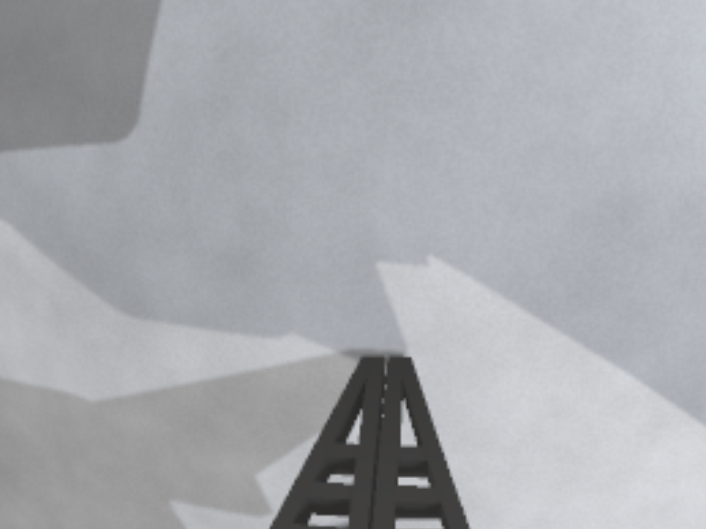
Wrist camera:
* **pixel [279, 424] vs pixel [249, 23] depth delta:** 3.5 centimeters
* **pixel [655, 77] observed depth:** 8.9 centimeters
* **pixel [655, 77] to pixel [249, 23] straight line:** 7.6 centimeters
* **pixel [336, 214] / pixel [601, 279] distance:** 5.4 centimeters
* **pixel [102, 113] depth value:** 11.7 centimeters
* **farther-by pixel [143, 306] vs pixel [601, 279]:** 2.8 centimeters
* **pixel [336, 214] depth estimate:** 11.3 centimeters
